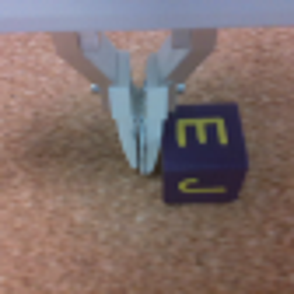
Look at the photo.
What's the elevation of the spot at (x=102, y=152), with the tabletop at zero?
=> Around 0.000 m.
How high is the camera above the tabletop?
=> Around 0.165 m.
